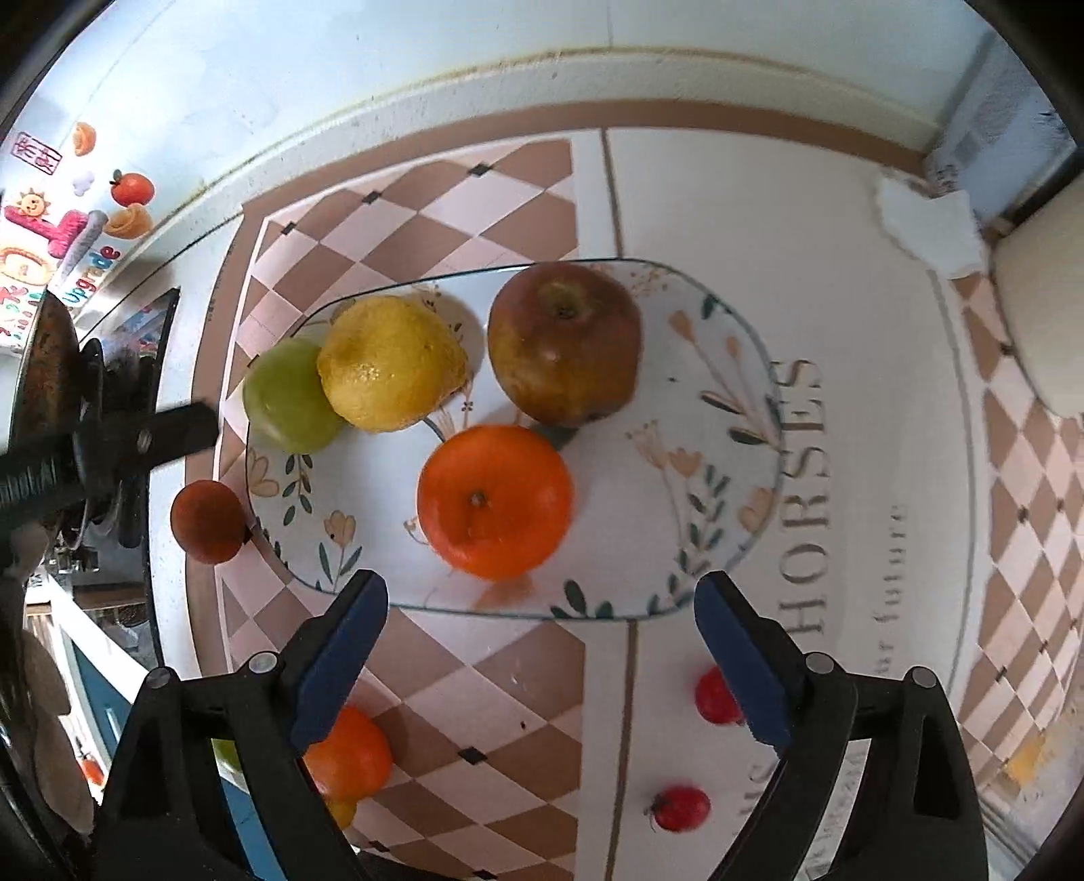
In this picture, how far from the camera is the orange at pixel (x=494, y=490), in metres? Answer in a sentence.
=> Along the camera's viewing axis, the orange at pixel (x=494, y=490) is 0.148 m out.
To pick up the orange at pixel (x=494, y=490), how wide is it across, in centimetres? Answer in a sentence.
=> The real width of the orange at pixel (x=494, y=490) is roughly 6.0 cm.
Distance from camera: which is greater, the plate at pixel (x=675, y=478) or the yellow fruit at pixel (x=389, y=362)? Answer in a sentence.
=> Looking at the plate at pixel (x=675, y=478) and the yellow fruit at pixel (x=389, y=362), the one further back is the plate.
